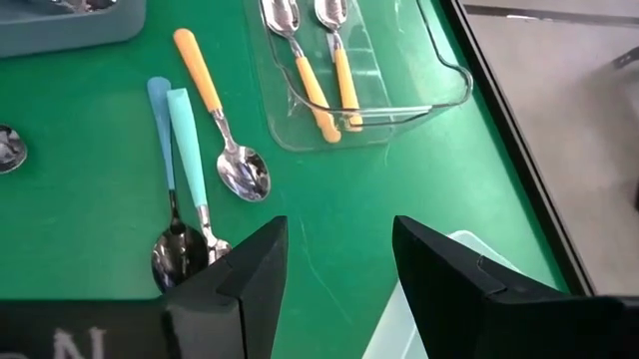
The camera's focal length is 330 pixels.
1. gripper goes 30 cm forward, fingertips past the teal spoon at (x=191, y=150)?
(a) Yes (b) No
a
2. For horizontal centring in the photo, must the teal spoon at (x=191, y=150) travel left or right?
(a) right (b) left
a
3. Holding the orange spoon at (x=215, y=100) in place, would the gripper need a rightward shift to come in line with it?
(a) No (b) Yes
a
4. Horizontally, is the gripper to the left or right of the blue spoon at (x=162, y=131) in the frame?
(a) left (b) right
b
